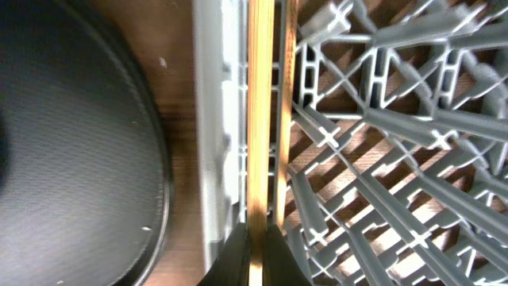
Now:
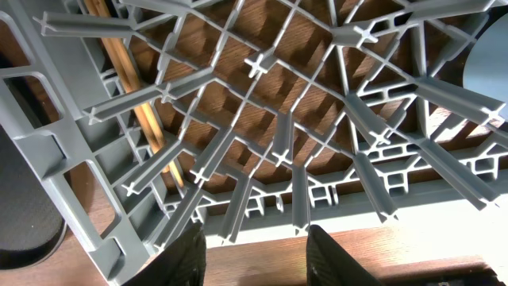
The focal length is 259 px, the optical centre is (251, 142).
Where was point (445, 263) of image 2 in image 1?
out of view
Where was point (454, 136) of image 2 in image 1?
out of view
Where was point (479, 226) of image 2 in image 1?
out of view
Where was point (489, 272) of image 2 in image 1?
out of view
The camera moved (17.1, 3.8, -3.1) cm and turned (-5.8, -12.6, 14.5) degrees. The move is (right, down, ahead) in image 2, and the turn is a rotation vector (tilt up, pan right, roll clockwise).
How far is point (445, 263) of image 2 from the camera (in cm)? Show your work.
Match in image 1: out of view, so can't triangulate
Estimated depth ≈ 27.2 cm
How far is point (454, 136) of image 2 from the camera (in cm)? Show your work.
Match in image 1: out of view, so can't triangulate
Estimated depth ≈ 21.9 cm
